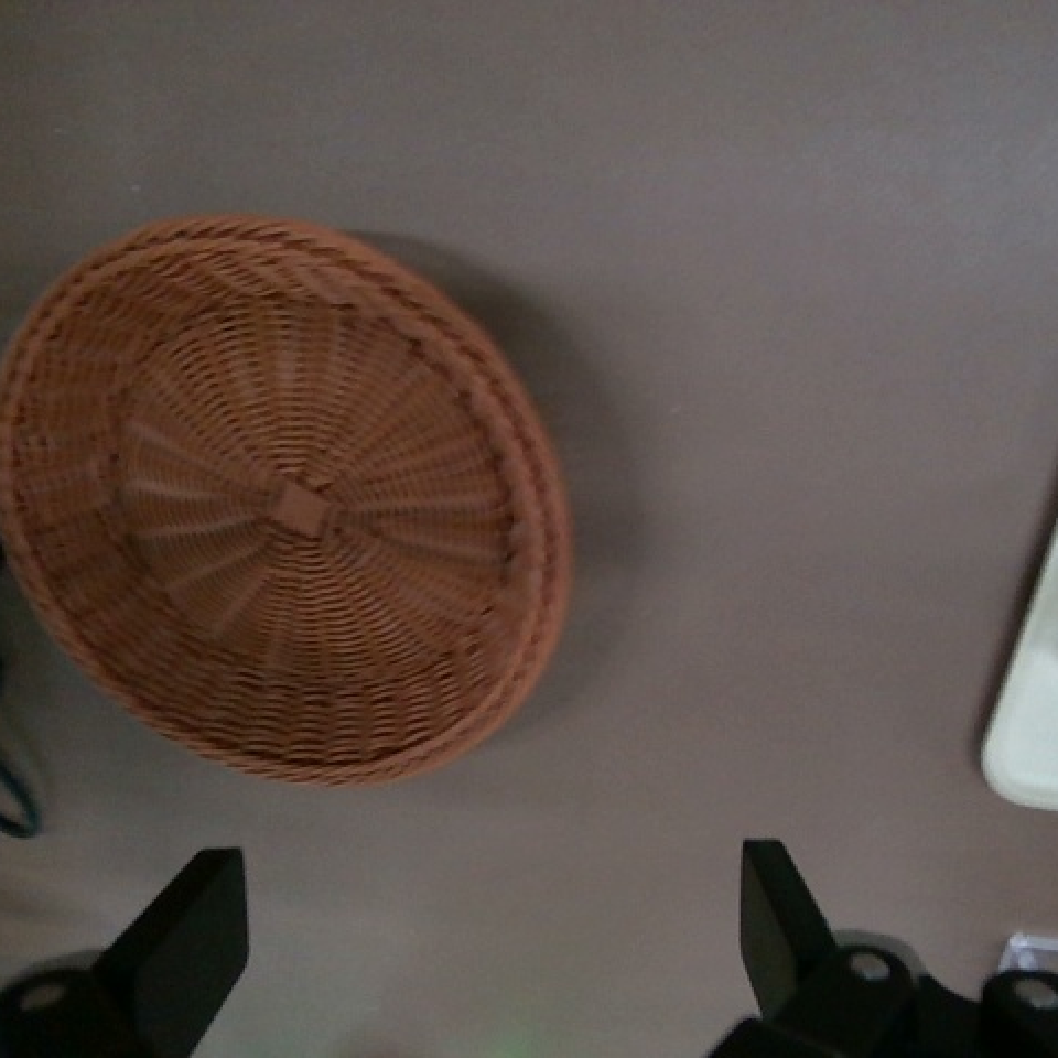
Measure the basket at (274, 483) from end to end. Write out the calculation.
Actual span ≈ 28.5 cm
Edge pixels: (47, 291), (515, 707)
Span in pixels = √((515 - 47)² + (707 - 291)²) = 626 px
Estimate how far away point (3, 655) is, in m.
0.51
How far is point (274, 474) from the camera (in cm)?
45.0
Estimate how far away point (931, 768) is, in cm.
48.2
